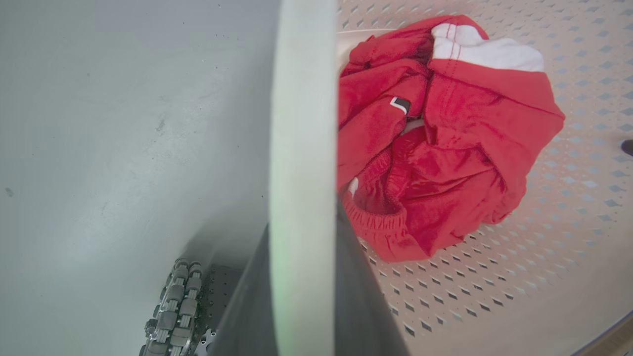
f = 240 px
- Is the spot at pixel (363,185) out past 34 cm from the camera?
- no
- Where along the depth axis is the spot at pixel (411,237), counting from the camera in cm?
- 22.4 cm
- Depth to the spot at pixel (472,115), please. In cm, please.
- 20.6 cm
